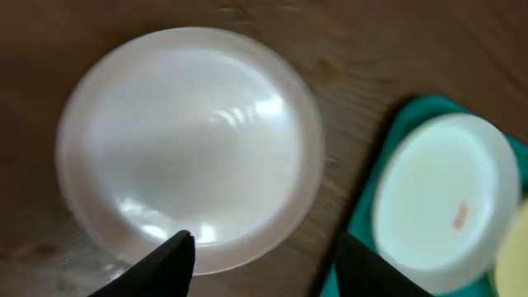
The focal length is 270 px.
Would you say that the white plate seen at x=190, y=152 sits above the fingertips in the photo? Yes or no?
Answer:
Yes.
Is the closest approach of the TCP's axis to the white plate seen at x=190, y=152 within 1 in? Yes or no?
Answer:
No.
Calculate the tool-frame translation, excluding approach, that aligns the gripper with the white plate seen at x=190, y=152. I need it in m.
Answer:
Go 0.061 m to the left and 0.027 m down.
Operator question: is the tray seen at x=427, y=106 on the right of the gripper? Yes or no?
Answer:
Yes.
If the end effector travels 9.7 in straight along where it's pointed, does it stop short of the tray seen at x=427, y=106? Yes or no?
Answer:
No.
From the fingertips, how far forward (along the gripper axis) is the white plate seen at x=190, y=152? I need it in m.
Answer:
0.126 m from the fingertips.
